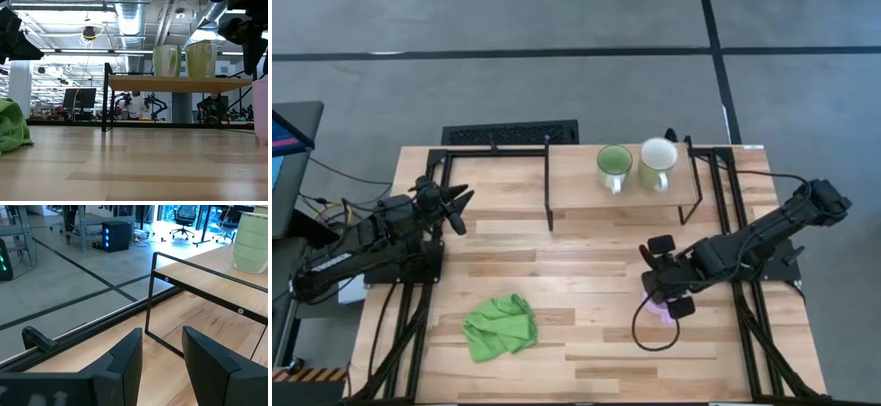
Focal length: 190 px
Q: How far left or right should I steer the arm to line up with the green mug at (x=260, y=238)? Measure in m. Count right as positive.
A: 0.197
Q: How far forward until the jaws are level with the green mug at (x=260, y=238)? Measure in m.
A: 0.262
